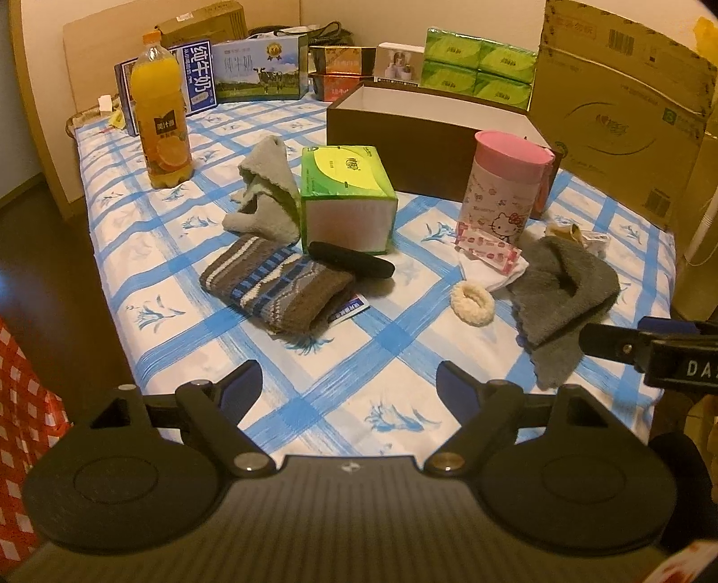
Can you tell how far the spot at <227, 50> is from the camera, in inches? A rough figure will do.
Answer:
30in
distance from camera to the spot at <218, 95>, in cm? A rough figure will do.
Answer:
87cm
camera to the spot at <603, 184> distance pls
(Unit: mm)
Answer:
551mm
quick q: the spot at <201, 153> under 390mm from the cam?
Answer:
nope
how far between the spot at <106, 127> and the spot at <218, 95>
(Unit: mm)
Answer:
433mm
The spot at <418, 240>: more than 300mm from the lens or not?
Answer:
yep
